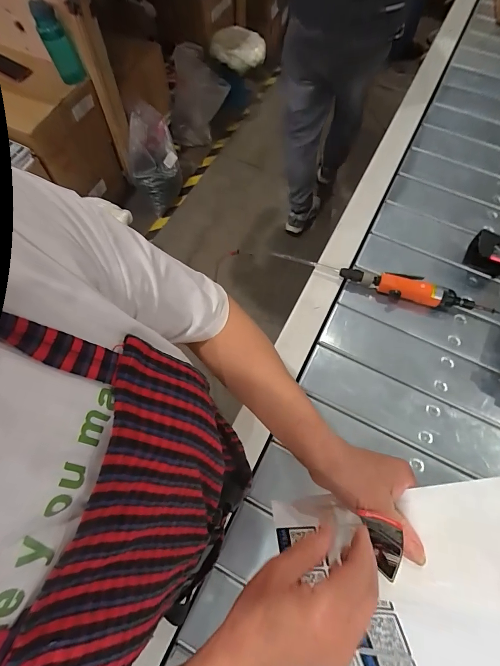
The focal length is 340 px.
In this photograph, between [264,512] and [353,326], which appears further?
[353,326]

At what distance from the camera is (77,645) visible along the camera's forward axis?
0.18 meters

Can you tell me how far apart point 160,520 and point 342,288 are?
566 mm

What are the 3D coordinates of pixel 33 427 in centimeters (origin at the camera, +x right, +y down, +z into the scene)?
(-10.7, 4.7, 16.5)

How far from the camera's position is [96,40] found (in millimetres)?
1166

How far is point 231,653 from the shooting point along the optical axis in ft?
0.69

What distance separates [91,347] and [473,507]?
0.30m

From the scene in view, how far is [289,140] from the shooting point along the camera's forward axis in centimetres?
141.0

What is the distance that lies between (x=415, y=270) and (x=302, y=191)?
34.99 inches

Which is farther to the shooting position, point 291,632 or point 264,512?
point 264,512

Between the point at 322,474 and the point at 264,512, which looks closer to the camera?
the point at 322,474

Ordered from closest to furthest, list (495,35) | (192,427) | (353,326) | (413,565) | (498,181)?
(192,427) → (413,565) → (353,326) → (498,181) → (495,35)

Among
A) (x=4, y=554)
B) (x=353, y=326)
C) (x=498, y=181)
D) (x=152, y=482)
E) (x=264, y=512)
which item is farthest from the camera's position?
(x=498, y=181)

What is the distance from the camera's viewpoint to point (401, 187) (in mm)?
862

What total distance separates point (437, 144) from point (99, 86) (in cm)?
121.9

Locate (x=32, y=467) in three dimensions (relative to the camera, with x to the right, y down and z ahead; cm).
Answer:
(-10.6, 6.6, 16.3)

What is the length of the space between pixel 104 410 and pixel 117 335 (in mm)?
49

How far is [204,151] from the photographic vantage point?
75.69 inches

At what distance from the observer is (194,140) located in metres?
1.92

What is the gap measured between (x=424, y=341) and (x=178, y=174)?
4.759 feet

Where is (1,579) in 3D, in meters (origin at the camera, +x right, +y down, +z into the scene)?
(-0.116, 0.115, 0.155)

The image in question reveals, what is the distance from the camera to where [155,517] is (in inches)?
9.02

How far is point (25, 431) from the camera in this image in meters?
0.16
